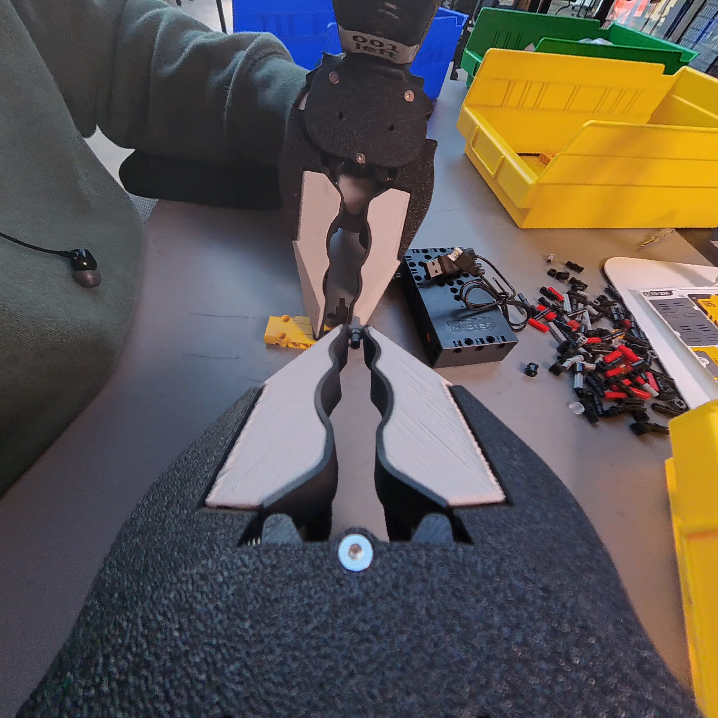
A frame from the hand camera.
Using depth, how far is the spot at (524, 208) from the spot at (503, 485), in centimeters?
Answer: Just about 33.9 cm.
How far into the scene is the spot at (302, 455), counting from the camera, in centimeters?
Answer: 7.3 cm or so.
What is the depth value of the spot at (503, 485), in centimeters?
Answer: Its depth is about 6.7 cm.
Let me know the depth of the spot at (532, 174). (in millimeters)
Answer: That's 290 mm.
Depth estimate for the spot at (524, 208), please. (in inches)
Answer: I'd estimate 12.4 in.
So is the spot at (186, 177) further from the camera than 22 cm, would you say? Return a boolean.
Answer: True
